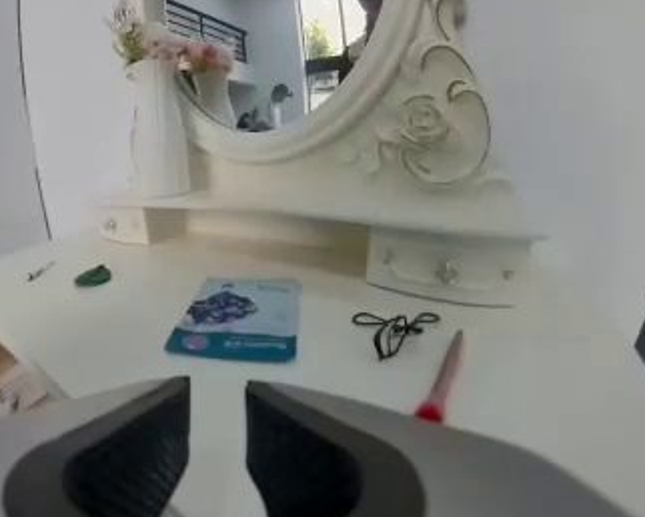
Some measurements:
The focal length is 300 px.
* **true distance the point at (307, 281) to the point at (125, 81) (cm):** 61.2
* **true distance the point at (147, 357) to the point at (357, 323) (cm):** 19.8
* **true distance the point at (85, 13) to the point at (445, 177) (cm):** 92.5
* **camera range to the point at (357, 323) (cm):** 30.0
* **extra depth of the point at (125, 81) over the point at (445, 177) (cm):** 11.0
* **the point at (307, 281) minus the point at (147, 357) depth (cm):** 15.5
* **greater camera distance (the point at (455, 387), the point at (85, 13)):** point at (85, 13)
